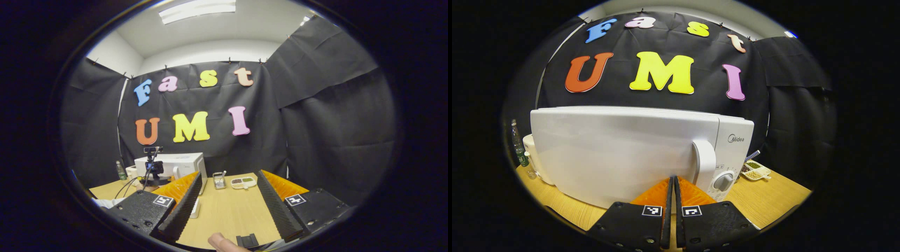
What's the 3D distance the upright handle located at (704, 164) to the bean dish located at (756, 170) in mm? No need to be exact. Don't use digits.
Three hundred ninety-five millimetres
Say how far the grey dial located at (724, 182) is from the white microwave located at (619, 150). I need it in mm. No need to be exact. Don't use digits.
One hundred fifty-eight millimetres
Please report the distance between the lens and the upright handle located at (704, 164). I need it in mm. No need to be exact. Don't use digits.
One hundred ten millimetres
